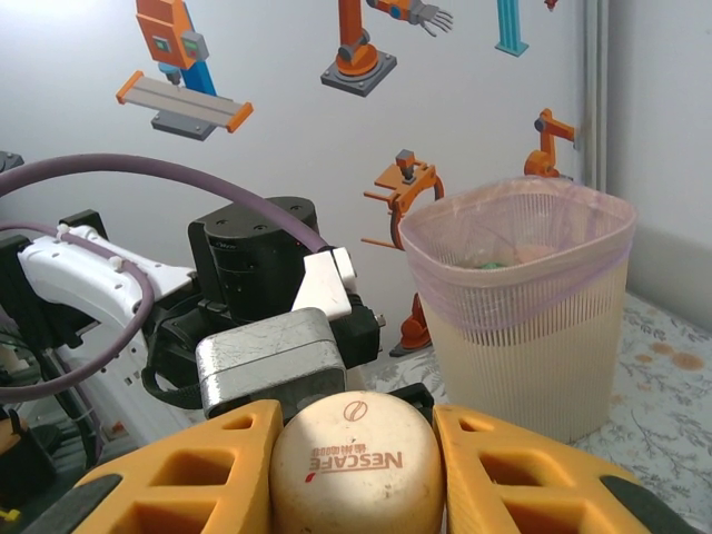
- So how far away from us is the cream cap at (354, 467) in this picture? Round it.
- 7 centimetres, roughly.
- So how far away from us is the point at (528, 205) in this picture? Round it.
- 65 centimetres, roughly.
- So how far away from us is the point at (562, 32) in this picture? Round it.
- 74 centimetres, roughly.
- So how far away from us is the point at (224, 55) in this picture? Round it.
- 63 centimetres, roughly.
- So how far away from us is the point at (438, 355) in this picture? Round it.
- 63 centimetres, roughly.
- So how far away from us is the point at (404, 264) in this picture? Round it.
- 83 centimetres, roughly.
